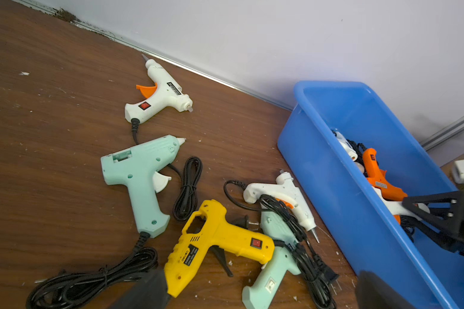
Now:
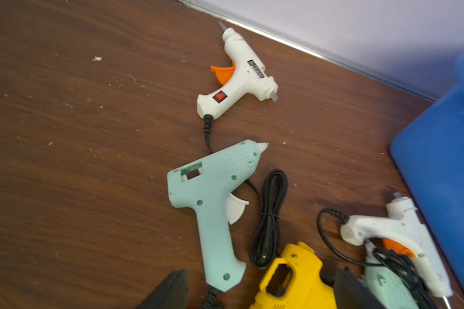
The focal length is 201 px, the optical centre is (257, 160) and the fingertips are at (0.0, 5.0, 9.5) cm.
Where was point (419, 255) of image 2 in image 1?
[295, 206]
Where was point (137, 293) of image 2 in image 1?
[74, 250]
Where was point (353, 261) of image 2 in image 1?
[249, 208]
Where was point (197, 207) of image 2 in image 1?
[127, 180]
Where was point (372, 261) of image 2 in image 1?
[261, 207]
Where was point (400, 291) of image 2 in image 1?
[281, 225]
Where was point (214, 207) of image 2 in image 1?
[142, 179]
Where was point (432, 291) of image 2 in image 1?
[304, 227]
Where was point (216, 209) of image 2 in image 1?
[144, 181]
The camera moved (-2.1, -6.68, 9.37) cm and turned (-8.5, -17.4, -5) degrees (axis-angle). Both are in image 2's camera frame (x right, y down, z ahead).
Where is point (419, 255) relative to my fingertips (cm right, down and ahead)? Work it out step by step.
Match in image 1: (295, 206)
Lens distortion: small
With the camera's turn undone = (295, 206) rotated by (8.5, 17.4, 5) degrees = (359, 185)
Shift in y = 185 - 255 = -70 px
Pixels from centre = 185 - 160 = 25 px
Depth = (focal length * move down - pixels from centre * move ahead) / shift = (201 * (-6.68) - 25 * 9.37) / (-70) = (-1342.68 - 234.25) / (-70) = -1576.93 / (-70) = 22.5 cm
Right of the camera: about 18.3 cm
Down from the camera: about 9.9 cm
From the fingertips = (right, down, depth) - fingertips = (18.3, 9.9, 22.5) - (0.0, 5.0, 9.5) = (18.3, 4.9, 13.0) cm
Between the fingers? no
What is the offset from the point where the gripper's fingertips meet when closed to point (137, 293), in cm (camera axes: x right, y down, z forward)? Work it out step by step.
Match in image 1: (74, 250)
Lens distortion: small
With the camera's turn undone = (74, 250) rotated by (8.5, 17.4, 5) degrees = (164, 193)
Shift in y = 193 - 293 = -100 px
Pixels from centre = 193 - 160 = 33 px
Depth = (focal length * move down - pixels from centre * move ahead) / shift = (201 * (-6.68) - 33 * 9.37) / (-100) = (-1342.68 - 309.21) / (-100) = -1651.89 / (-100) = 16.5 cm
Right of the camera: about -9.9 cm
Down from the camera: about 10.2 cm
From the fingertips = (right, down, depth) - fingertips = (-9.9, 10.2, 16.5) - (0.0, 5.0, 9.5) = (-9.9, 5.2, 7.0) cm
Between the fingers? no
